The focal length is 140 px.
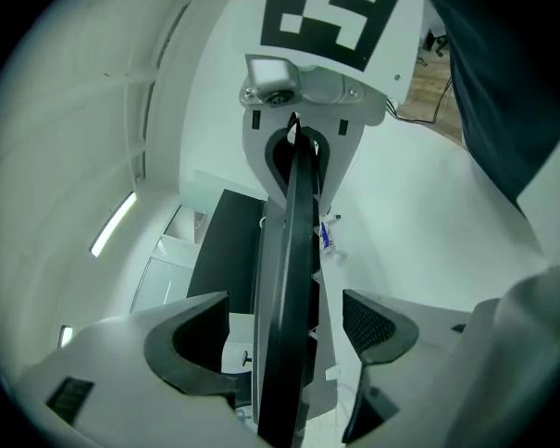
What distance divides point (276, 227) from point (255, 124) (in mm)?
445

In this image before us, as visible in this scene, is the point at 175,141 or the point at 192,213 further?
the point at 192,213

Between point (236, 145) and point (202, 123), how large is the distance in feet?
2.448

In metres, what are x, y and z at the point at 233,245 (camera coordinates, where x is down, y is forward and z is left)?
(0.096, 0.603, 0.206)

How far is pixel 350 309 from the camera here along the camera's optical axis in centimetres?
10.1

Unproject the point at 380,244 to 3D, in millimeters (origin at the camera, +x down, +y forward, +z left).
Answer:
(59, 341, -285)

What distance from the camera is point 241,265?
56.5 cm

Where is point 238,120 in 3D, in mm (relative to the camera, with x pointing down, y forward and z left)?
(-1714, 1982, 700)

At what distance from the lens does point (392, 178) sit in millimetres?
353

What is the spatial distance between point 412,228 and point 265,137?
15.36 inches

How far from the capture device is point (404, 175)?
318 millimetres

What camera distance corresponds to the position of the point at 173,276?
2.195m

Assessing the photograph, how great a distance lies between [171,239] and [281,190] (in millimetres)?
3381

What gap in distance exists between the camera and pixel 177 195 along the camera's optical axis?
3141 millimetres

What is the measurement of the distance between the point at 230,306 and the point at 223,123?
2.659 meters

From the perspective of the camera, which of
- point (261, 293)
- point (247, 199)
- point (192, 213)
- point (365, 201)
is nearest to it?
point (261, 293)

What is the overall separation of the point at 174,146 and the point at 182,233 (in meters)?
1.885

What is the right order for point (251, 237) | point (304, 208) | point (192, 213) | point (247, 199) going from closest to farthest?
point (304, 208) → point (251, 237) → point (247, 199) → point (192, 213)

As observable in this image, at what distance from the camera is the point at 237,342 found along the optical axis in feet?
6.813

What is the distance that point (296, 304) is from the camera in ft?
0.264

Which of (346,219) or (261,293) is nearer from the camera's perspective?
(261,293)

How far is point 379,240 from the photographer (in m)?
0.351
